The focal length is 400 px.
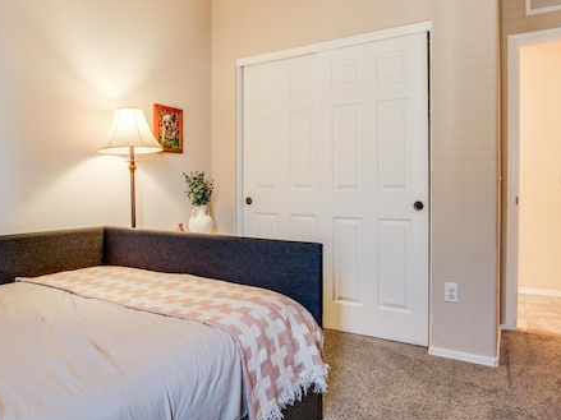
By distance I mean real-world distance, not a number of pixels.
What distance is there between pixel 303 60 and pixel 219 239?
69.0 inches

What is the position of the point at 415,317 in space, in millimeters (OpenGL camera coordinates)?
(873, -689, -2651)

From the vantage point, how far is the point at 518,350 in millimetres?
2622

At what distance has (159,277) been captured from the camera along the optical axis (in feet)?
5.90

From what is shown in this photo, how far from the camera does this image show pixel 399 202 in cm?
266

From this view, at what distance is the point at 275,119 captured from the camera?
3.11m

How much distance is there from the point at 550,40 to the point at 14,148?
3.45 meters

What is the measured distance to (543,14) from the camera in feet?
9.21

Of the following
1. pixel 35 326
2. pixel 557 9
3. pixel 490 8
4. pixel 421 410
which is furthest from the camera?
pixel 557 9

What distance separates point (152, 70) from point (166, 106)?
265 millimetres

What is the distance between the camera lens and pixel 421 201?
259cm

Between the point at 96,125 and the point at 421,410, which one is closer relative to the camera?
the point at 421,410

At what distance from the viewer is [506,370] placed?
2319 millimetres

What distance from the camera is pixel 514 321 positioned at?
3.03 metres

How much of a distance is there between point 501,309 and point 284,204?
5.88 ft

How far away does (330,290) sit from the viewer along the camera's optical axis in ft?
9.66

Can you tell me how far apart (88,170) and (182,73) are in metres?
1.13

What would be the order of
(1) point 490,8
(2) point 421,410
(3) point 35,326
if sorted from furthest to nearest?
(1) point 490,8 > (2) point 421,410 > (3) point 35,326

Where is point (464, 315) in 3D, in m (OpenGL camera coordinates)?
(1.09, -0.62, -2.44)

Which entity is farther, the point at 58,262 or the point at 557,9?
the point at 557,9

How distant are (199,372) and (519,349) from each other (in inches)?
94.9

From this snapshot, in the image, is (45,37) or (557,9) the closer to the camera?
(45,37)

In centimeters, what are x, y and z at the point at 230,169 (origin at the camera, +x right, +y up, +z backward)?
(-42, 34, -330)
